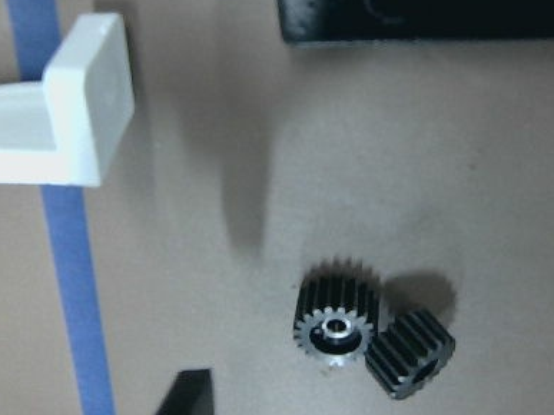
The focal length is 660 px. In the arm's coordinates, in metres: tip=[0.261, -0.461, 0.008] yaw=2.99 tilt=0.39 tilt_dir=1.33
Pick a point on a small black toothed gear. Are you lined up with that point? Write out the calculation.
Small black toothed gear: at (339, 326)
Where the gripper would land: (407, 373)
Offset right in the image ≈ -0.017 m
Offset up in the image ≈ 0.006 m
Image right, in the arm's axes = (cos(yaw), sin(yaw)) = (cos(2.99), sin(2.99)) = (-0.989, 0.151)
Image up, in the arm's axes = (-sin(yaw), cos(yaw)) = (-0.151, -0.989)
Move = offset right × image right + offset up × image up = -0.017 × (-0.989, 0.151) + 0.006 × (-0.151, -0.989) = (0.016, -0.009) m
New position = tip + move = (0.261, -0.461) + (0.016, -0.009) = (0.277, -0.470) m
Length of the move = √(0.016² + (-0.009)²) = 0.018 m
Lined up (within 0.02 m)? 0.018 < 0.02, so yes
